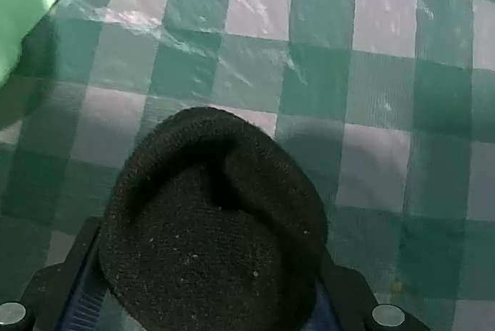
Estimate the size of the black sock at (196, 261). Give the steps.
Actual size ~ 5.0 cm
Endpoints: (141, 325), (289, 156)
Apparent size = sqrt((289 - 141)**2 + (325 - 156)**2) = 225 px
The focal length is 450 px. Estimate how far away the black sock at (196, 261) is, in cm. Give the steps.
Depth = focal length * actual size / apparent size = 450 * 5.0 / 225 = 10.0 cm
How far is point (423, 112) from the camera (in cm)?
17.5
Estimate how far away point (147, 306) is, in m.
0.089
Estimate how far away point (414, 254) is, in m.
0.160
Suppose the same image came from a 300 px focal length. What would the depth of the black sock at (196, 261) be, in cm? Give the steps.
Depth = focal length * actual size / apparent size = 300 * 5.0 / 225 = 6.7 cm
